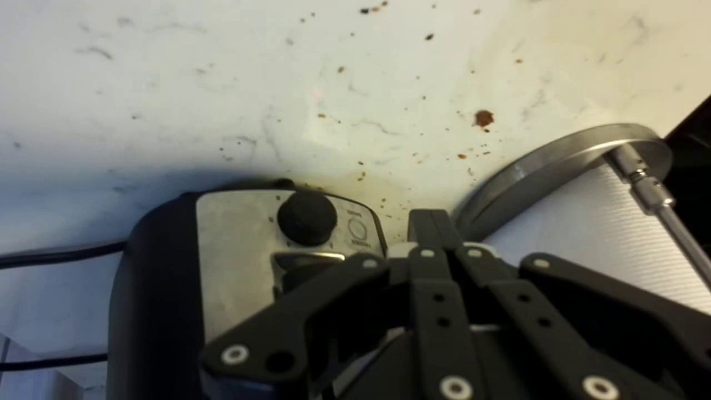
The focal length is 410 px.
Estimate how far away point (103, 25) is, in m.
0.144
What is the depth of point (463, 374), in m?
0.072
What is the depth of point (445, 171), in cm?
26.9
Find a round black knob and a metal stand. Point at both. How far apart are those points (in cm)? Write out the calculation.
Round black knob: pixel (307, 217), depth ~ 19.5 cm
Metal stand: pixel (555, 160), depth ~ 26.8 cm
Difference across the image ~ 15.8 cm
Depth difference = 26.8 - 19.5 = 7.3 cm
Total distance = sqrt(difference across the image**2 + depth difference**2) = sqrt(15.8**2 + 7.3**2) = 17.4 cm
